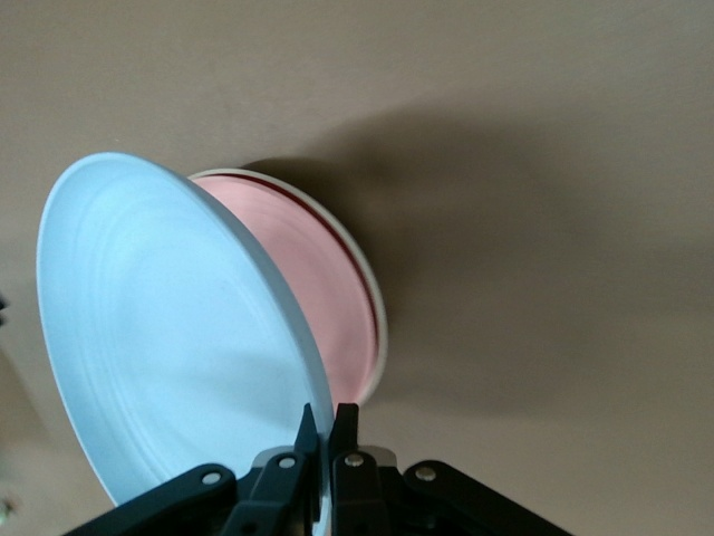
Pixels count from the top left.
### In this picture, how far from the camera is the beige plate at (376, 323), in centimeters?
Roughly 26.5 cm from the viewpoint.

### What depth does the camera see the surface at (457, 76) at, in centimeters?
It's about 22.3 cm away.

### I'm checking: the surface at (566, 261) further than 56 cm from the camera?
No.

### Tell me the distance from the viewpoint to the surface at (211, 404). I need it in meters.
It's 0.213 m away.

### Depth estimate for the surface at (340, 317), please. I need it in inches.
It's about 10.7 in away.

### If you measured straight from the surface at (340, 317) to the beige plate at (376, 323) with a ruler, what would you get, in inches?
Around 0.9 in.

